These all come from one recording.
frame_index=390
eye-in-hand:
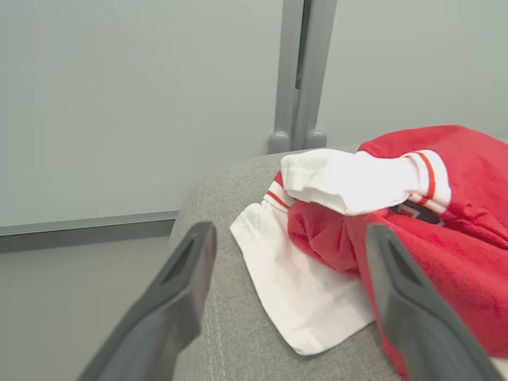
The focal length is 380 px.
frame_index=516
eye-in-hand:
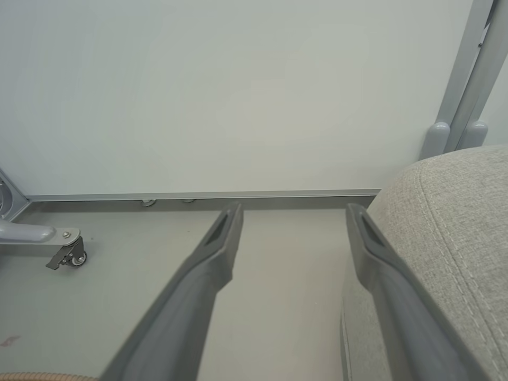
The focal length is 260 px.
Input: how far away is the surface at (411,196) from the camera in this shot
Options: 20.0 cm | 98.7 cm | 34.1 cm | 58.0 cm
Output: 20.0 cm
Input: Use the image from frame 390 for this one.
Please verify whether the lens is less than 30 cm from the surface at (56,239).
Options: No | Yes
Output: No
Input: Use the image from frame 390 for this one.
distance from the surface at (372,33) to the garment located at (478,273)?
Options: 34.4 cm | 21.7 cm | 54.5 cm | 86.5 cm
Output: 54.5 cm
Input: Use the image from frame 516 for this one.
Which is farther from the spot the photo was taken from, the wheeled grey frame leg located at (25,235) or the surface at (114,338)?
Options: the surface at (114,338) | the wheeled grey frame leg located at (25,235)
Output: the wheeled grey frame leg located at (25,235)
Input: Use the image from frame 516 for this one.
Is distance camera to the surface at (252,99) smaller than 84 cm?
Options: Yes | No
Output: Yes
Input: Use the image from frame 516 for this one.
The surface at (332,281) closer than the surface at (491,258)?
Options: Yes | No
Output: No
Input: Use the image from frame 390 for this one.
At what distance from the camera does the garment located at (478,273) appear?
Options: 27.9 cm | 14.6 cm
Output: 14.6 cm
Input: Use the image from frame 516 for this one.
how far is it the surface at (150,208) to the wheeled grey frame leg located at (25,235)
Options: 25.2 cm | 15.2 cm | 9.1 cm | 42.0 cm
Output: 25.2 cm
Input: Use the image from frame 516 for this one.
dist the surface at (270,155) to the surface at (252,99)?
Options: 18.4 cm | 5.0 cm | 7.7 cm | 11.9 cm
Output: 11.9 cm
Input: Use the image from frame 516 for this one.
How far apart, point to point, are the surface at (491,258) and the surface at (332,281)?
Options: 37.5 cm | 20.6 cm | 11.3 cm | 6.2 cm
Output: 37.5 cm
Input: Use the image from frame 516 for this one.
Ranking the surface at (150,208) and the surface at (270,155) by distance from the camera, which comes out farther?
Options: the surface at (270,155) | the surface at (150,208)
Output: the surface at (150,208)
